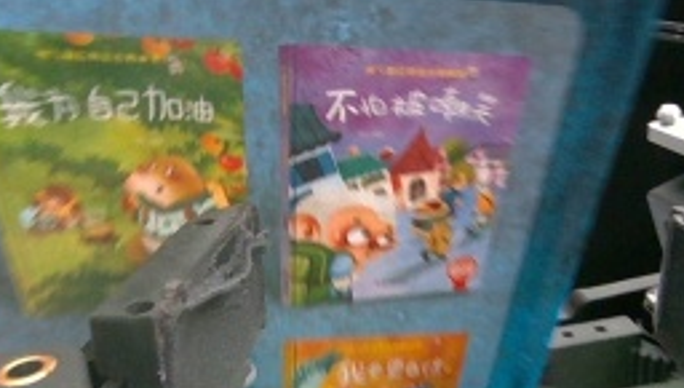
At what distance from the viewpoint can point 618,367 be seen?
16.2 cm

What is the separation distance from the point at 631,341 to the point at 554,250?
0.051 m

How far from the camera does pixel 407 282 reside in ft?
0.457

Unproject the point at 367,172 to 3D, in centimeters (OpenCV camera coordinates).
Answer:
(0.6, -0.5, 13.0)

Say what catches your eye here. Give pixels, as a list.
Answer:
- cover [239, 129]

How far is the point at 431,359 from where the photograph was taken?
0.146 m

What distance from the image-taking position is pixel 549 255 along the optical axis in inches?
5.35

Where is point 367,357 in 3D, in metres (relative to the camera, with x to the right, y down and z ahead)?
(0.007, 0.041, 0.146)

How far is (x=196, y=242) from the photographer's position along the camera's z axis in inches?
3.48

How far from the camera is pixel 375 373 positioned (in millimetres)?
147

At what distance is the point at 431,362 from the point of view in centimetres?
14.7

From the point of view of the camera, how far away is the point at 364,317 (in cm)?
14.2
